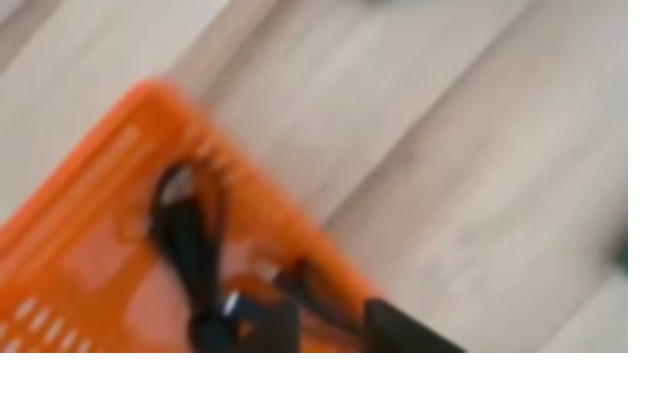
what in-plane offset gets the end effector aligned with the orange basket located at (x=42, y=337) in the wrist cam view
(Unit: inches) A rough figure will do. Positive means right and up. [-4, -2]
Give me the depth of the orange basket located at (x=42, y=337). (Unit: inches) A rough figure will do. 7
